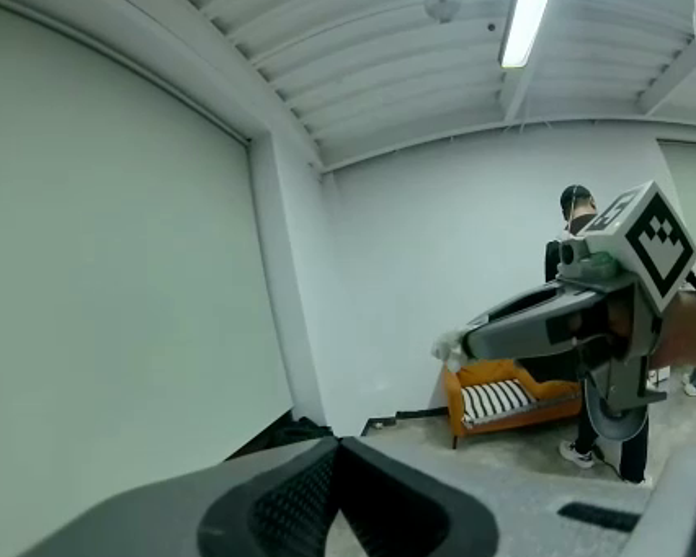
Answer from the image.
The real-world distance between the spot at column 507, row 430 and the spot at column 510, row 131 is approximately 2.82 m.
Seen from the camera, the spot at column 195, row 208 lies at a depth of 1.10 m.
In this photo, of the spot at column 510, row 131 and the spot at column 507, row 430, the more distant one is the spot at column 510, row 131.
